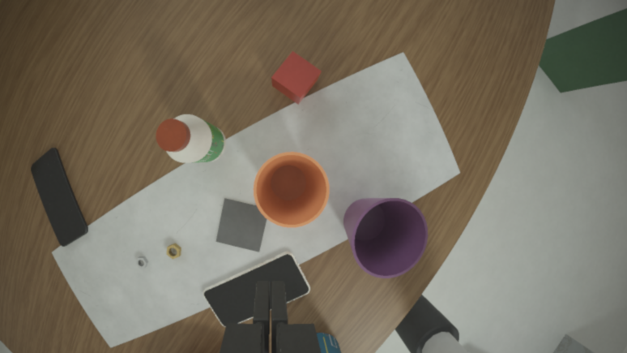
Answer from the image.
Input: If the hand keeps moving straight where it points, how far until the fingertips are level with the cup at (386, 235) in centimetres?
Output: 22.8 centimeters
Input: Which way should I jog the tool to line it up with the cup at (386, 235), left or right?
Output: right
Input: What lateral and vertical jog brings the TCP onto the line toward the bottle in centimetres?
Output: left by 7.5 centimeters / up by 9.1 centimeters
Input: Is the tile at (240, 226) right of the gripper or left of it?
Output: left
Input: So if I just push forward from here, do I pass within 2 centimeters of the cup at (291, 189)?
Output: no
